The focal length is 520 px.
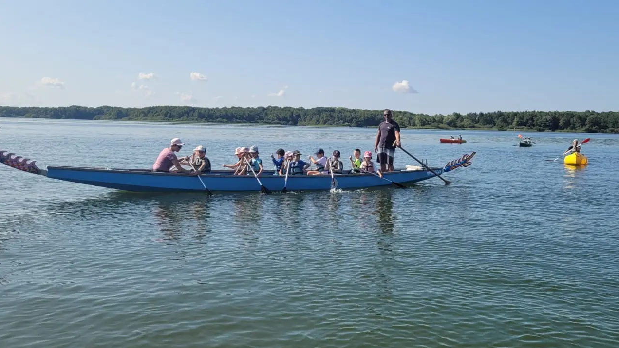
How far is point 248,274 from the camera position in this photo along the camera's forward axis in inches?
369

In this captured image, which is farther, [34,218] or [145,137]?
[145,137]

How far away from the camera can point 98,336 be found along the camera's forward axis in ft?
22.1

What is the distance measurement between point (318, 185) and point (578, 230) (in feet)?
32.1

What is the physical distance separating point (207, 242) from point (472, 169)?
26.0 meters

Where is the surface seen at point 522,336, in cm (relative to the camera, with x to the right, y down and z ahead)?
(291, 221, 703)

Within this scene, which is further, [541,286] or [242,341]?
[541,286]

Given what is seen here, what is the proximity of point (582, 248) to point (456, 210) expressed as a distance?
532 cm

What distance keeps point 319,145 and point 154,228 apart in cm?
4908

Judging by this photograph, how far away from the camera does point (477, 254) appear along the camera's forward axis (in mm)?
11037

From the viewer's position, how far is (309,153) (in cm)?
4788

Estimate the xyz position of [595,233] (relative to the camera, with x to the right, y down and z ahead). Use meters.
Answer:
(7.50, 1.56, 13.51)

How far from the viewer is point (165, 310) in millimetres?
7563

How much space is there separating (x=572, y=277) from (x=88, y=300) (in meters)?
8.46

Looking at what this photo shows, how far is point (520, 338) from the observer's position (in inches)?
274

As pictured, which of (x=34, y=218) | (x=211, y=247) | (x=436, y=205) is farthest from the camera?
(x=436, y=205)

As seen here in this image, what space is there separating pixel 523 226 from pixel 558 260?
3565 millimetres

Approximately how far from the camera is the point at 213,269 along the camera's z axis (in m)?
9.60

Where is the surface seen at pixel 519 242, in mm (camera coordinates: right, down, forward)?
(5004, 1633, 12270)

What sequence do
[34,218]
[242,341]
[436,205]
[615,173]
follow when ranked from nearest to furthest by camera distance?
[242,341] < [34,218] < [436,205] < [615,173]

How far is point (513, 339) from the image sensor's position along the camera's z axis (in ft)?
22.7

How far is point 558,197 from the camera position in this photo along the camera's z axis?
20214 millimetres

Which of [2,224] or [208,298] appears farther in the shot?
[2,224]
